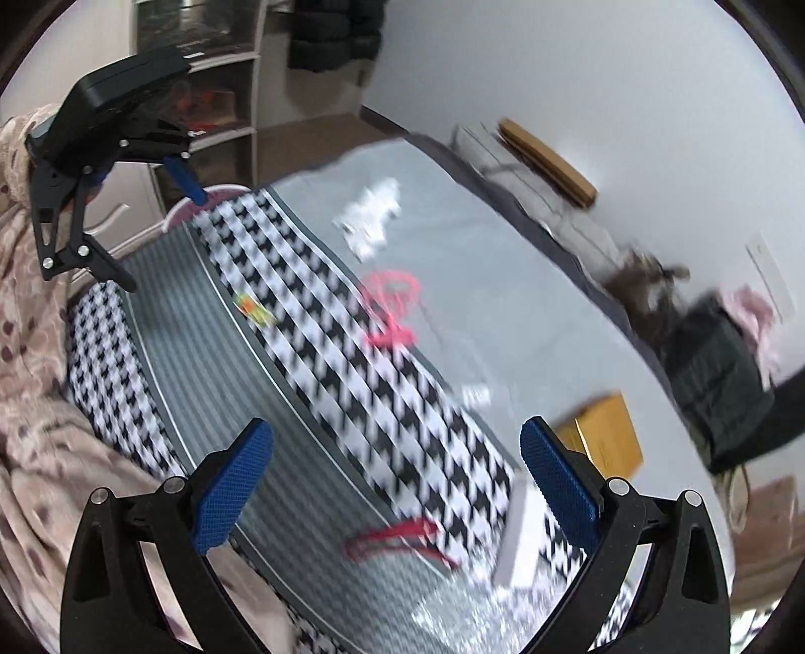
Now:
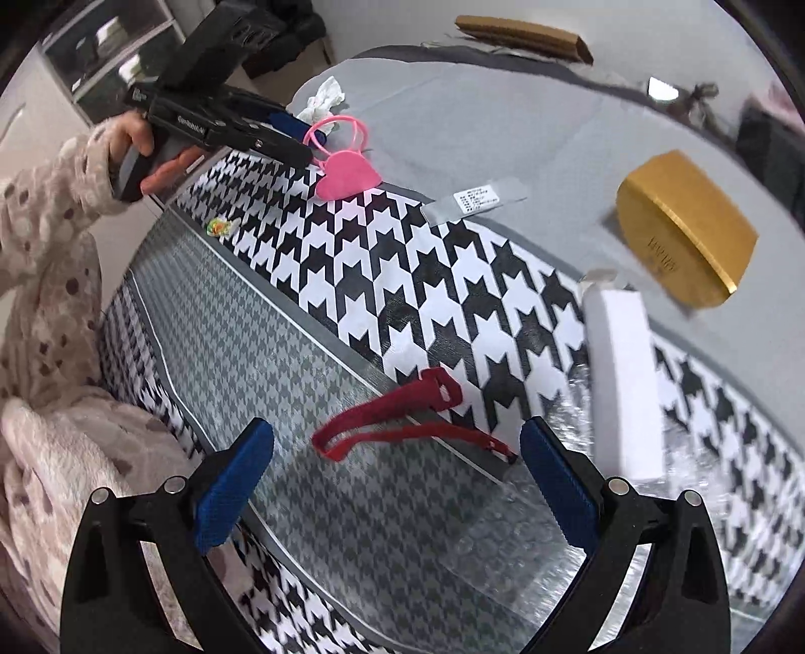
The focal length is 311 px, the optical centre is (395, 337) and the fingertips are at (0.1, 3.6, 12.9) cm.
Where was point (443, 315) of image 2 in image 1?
[435, 482]
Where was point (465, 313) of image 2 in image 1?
[446, 481]
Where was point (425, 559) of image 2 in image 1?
[399, 615]
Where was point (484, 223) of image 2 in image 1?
[474, 417]
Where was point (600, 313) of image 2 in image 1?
[521, 498]
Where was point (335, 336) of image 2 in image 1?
[362, 478]
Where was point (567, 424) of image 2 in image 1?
[485, 553]
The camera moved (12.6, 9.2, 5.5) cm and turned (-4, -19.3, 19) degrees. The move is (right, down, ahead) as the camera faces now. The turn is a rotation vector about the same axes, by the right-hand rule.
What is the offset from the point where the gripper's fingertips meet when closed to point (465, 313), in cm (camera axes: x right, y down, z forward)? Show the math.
Same point in image 1: (446, 481)
Lens distortion: too large to triangulate
Estimated depth ≈ 17.2 cm
Right of the camera = (x - centre x) · depth / focal length = (465 - 395) · 17.2 / 311 = 3.9 cm
Down from the camera = (y - centre y) · depth / focal length = (313 - 337) · 17.2 / 311 = -1.3 cm
Offset = (right, down, depth) - fingertips = (3.9, -1.3, 17.2) - (0.1, 3.6, 12.9) = (3.8, -4.9, 4.3) cm
Between the fingers? no
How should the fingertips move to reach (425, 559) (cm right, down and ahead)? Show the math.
Same point in image 1: (399, 615)
Lens distortion: too large to triangulate
Estimated depth ≈ 12.5 cm
Right of the camera ≈ 1.5 cm
Down from the camera ≈ 11.0 cm
Offset = (right, down, depth) - fingertips = (1.5, 11.0, 12.5) - (0.1, 3.6, 12.9) = (1.4, 7.4, -0.4) cm
Between the fingers? no
